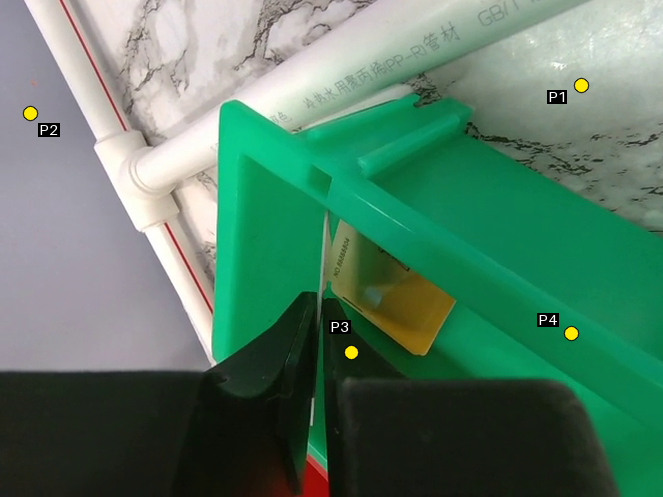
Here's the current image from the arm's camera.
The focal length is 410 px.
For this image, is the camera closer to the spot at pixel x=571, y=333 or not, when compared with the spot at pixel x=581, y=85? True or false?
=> true
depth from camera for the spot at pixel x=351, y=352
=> 3.5 in
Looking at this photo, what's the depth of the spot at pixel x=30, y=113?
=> 13.7 in
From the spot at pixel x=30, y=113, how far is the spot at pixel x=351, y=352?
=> 15.7 in
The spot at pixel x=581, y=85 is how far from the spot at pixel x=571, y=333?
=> 3.4 in
